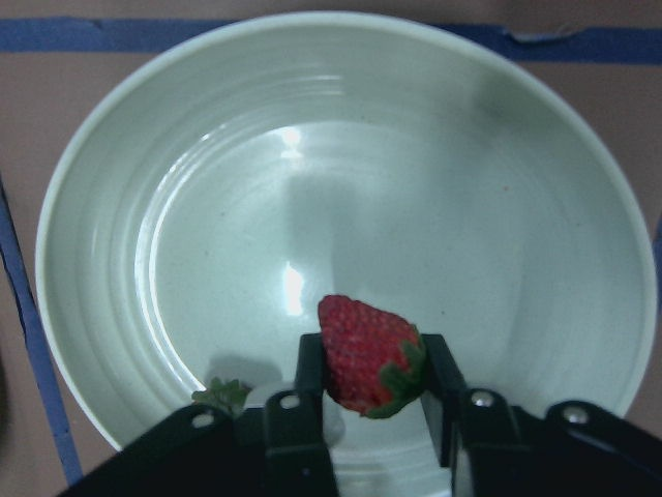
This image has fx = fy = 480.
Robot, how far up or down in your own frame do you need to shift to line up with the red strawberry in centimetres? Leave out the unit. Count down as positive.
-1.3
